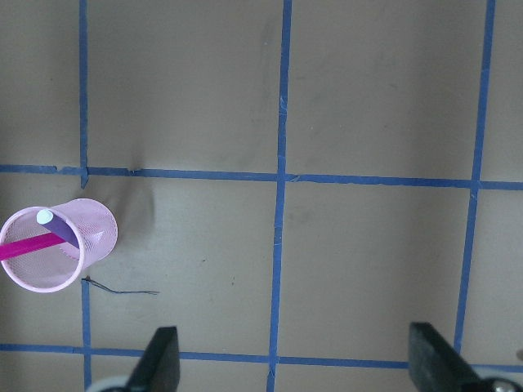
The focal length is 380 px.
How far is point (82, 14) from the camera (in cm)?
45.5
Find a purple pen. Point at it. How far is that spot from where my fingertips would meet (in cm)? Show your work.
Where the fingertips would meet: at (291, 332), depth ~ 16.0 cm
Purple pen: at (46, 218), depth ~ 36.4 cm
Forward = object depth - fingertip depth = 36.4 - 16.0 = 20.4 cm
Right of the fingertips ~ -22.0 cm
Down from the fingertips ~ -3.6 cm
Distance = sqrt(forward**2 + right**2 + down**2) = sqrt(20.4**2 + (-22.0)**2 + (-3.6)**2) = 30.2 cm
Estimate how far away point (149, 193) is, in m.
0.477
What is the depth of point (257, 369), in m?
0.501
